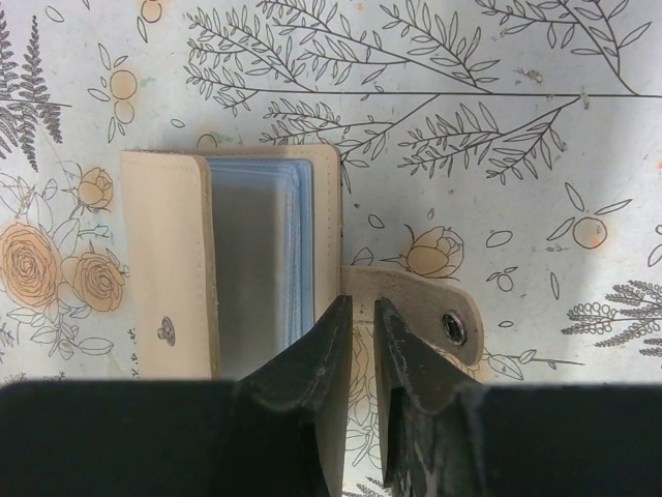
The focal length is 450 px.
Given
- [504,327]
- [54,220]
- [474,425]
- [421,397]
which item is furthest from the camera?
[54,220]

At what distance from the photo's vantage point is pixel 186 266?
149mm

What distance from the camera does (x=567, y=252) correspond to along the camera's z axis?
128 millimetres

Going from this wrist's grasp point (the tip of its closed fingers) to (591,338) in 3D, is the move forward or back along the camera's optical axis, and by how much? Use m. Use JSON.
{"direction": "back", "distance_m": 0.020}

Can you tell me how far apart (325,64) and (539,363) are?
118mm

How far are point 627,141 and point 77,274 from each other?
21.5 centimetres

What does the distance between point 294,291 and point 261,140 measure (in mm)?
54

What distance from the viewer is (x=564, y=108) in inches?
4.80

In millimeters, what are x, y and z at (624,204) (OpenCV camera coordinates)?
(83, -12, 120)

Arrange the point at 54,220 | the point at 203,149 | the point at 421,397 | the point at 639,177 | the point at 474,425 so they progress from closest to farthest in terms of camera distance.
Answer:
the point at 474,425 → the point at 421,397 → the point at 639,177 → the point at 203,149 → the point at 54,220

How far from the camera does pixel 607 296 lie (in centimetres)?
12.5

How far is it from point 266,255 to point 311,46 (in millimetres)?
70

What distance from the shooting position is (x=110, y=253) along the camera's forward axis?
0.193 meters

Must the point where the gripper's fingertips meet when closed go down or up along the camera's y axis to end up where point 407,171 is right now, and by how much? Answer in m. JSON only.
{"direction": "up", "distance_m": 0.045}

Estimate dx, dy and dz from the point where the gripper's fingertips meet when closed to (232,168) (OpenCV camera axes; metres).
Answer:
(-0.043, -0.047, 0.003)

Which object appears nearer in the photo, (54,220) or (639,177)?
(639,177)

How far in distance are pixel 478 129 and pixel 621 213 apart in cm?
4.7

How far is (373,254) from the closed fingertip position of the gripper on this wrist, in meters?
0.019

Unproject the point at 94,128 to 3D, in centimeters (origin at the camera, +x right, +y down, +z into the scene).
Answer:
(-9.4, -4.8, 18.6)

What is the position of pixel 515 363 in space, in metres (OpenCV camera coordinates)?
(0.059, 0.037, 0.139)

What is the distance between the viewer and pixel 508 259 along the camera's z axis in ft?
0.441

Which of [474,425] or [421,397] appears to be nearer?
[474,425]

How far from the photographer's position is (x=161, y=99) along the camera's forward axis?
17.1 cm

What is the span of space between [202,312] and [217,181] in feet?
0.143

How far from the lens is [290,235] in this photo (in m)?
0.147

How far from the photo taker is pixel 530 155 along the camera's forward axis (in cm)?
12.7

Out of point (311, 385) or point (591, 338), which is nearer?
point (311, 385)
